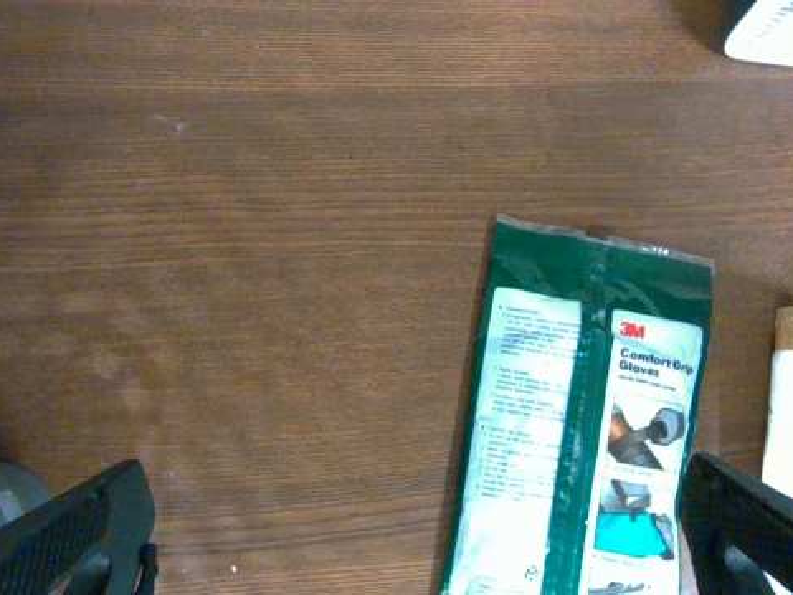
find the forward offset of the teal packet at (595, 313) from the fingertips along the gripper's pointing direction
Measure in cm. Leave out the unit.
21.0
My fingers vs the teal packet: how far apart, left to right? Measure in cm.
right 10.4
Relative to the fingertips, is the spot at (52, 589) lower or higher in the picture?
lower
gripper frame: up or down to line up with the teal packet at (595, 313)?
down
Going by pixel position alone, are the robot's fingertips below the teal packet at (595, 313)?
yes
